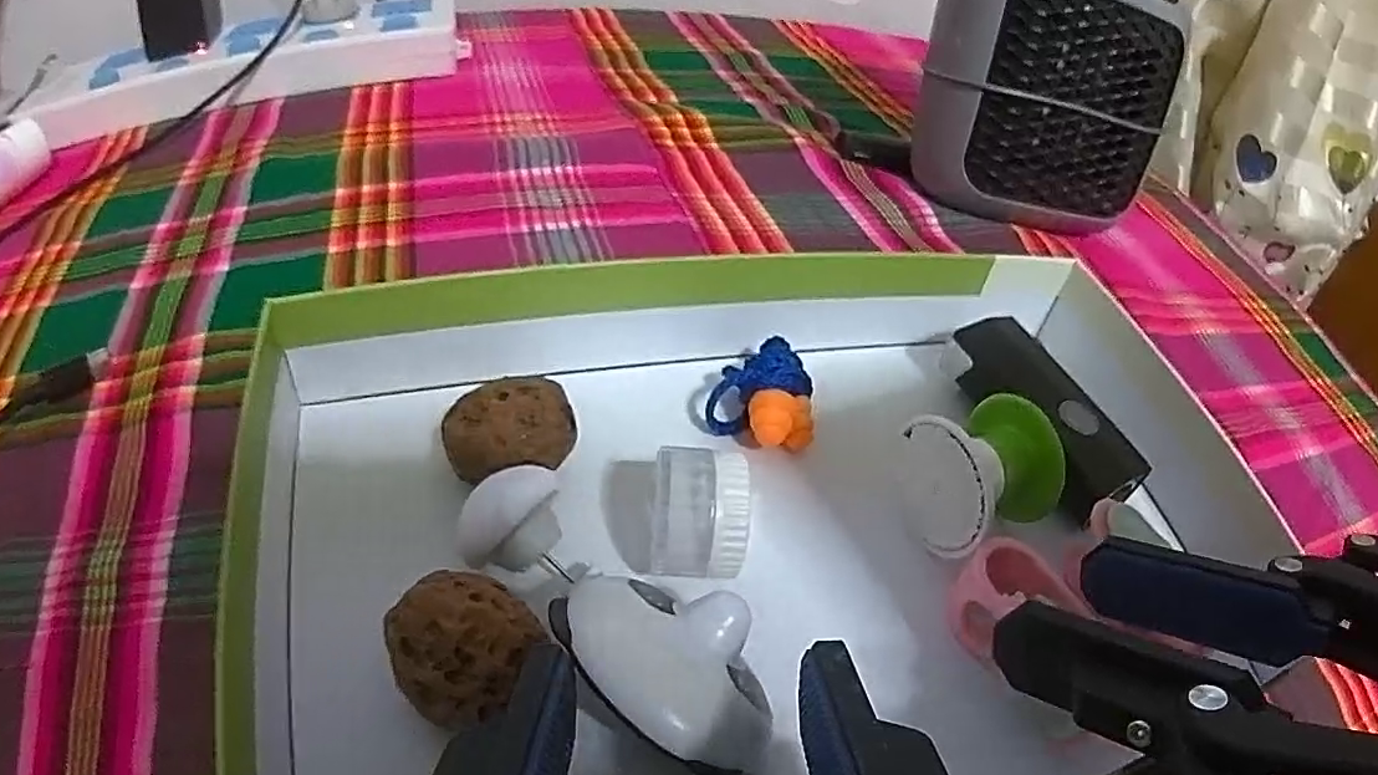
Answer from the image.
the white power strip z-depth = 0.27 m
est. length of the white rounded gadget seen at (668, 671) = 0.04 m
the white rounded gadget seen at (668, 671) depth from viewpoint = 0.12 m
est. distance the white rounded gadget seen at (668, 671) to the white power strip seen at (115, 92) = 0.38 m
